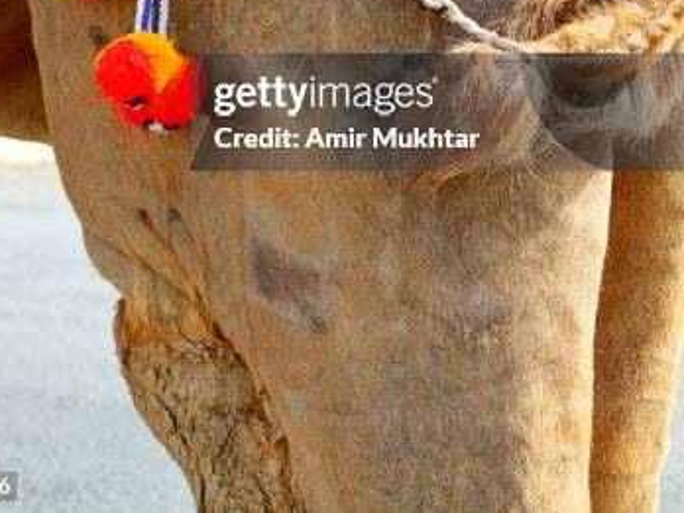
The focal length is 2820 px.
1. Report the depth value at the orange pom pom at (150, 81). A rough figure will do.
about 216cm
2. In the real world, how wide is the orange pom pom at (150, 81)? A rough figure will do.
about 9cm
